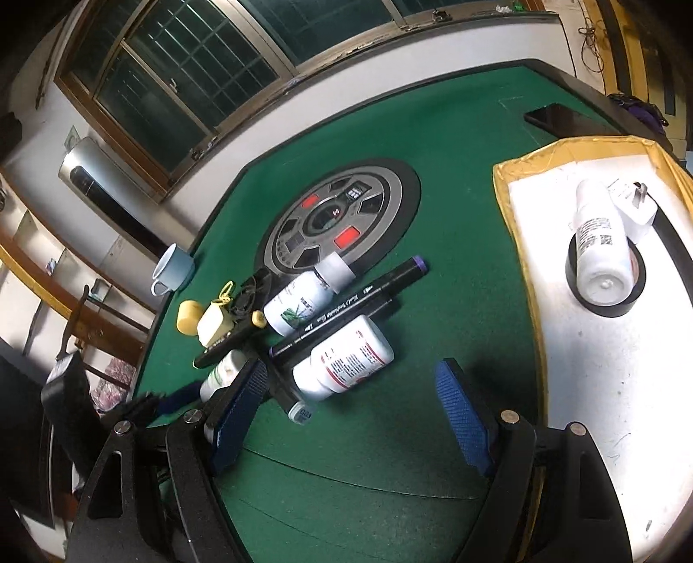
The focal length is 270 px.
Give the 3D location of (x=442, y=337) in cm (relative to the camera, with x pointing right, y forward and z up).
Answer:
(6.1, 16.3, -2.8)

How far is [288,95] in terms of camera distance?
1.023 m

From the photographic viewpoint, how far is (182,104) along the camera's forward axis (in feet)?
3.475

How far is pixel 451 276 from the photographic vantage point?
0.183m

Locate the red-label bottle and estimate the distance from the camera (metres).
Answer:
(346, 361), 0.154 metres

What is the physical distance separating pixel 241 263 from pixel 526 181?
1.190 feet

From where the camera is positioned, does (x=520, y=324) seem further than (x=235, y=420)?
Yes

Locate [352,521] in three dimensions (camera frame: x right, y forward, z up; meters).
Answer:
(0.003, 0.120, -0.142)

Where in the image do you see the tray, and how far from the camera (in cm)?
[515, 190], 16.4 cm

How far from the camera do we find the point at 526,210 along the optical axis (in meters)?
0.159

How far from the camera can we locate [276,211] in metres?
0.399

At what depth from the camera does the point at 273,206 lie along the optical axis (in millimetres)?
419

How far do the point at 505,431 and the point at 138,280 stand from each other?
2.172 m

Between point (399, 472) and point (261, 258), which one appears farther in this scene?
point (261, 258)

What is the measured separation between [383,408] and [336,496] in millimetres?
69

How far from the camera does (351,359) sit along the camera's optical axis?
0.504ft

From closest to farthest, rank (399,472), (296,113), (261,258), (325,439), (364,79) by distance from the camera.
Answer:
(399,472)
(325,439)
(261,258)
(364,79)
(296,113)

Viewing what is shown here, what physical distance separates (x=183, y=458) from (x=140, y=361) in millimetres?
521

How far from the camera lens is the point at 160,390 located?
12.49 inches
